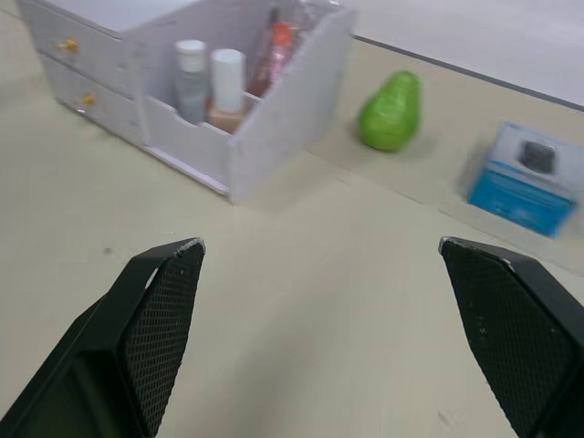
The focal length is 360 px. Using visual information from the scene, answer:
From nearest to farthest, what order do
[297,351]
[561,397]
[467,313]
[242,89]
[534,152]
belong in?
[561,397] < [467,313] < [297,351] < [242,89] < [534,152]

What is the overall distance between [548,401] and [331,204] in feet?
0.928

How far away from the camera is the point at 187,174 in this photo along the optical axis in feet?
1.152

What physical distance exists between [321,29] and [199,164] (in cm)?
16.4

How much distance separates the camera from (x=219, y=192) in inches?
12.95

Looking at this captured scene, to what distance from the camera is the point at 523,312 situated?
68 mm

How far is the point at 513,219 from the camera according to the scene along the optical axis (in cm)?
34.6

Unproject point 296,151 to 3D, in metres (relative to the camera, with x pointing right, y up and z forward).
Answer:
(0.003, 0.070, 0.388)

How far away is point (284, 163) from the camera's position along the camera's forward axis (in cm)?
37.8

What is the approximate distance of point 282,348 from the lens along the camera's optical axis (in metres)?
0.234

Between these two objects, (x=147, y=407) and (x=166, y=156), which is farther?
(x=166, y=156)

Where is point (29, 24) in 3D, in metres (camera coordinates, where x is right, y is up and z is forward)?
(-0.258, 0.187, 0.346)

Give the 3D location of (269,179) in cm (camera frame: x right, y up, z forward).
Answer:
(-2.4, 3.7, 36.0)

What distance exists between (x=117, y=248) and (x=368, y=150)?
0.283 m

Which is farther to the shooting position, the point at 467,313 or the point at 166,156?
the point at 166,156

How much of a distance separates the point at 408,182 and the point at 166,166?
0.819ft

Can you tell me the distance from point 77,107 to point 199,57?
0.593ft

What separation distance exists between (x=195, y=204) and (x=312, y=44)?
6.96 inches

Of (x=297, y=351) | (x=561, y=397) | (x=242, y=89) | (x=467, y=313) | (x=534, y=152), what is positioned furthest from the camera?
(x=534, y=152)

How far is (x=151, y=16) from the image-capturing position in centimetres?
30.7

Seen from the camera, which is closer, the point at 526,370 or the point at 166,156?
the point at 526,370

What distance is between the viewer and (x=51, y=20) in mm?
324

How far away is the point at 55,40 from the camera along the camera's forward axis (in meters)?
0.337
